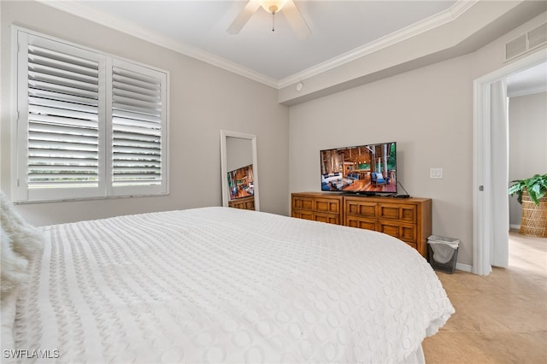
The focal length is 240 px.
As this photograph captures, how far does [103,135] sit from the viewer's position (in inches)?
96.6

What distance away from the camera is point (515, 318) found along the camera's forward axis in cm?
179

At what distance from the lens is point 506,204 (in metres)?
2.75

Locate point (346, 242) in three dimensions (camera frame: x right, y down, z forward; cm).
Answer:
(33, 27, 108)

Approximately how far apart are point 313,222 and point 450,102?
2.46m

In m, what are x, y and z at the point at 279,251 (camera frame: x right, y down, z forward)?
(0.03, 0.28, 0.95)

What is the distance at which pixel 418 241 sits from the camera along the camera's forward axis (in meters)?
2.62

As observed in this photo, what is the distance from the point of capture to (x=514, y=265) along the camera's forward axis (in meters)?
2.83

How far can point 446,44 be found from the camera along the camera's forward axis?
248 cm

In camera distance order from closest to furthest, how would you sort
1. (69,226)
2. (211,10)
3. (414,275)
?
1. (414,275)
2. (69,226)
3. (211,10)

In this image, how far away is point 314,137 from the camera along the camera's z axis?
407 centimetres

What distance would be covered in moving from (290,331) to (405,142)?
3.17 meters

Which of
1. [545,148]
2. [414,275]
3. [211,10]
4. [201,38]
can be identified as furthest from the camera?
[545,148]

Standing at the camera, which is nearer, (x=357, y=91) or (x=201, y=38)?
(x=201, y=38)

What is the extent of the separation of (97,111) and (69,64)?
18.0 inches

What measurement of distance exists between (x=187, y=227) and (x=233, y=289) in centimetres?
84

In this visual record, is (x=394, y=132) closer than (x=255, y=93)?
Yes

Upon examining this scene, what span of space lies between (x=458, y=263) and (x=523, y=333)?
1192 mm

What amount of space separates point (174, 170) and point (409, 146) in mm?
2988

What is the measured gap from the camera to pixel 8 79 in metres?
2.01

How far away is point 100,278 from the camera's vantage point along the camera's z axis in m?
0.72

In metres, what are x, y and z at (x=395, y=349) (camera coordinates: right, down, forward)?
(0.38, 0.53, 0.75)
